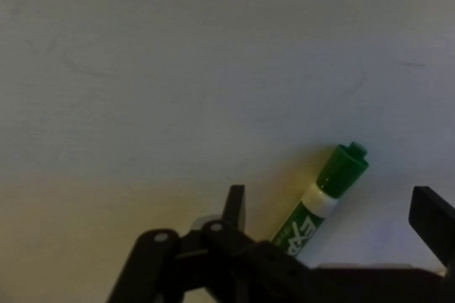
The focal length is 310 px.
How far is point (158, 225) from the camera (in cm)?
18.5
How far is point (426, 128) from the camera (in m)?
0.161
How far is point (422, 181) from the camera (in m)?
0.174
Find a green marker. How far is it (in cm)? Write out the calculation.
Position in the image: (346, 164)
Opposite edges: (308, 188), (334, 206)
Span in pixels = sqrt((334 - 308)^2 + (206 - 188)^2) = 32 px
Real span ≈ 1.7 cm
Depth = focal length * real span / span in pixels = 310 * 1.7 / 32 = 16.5 cm
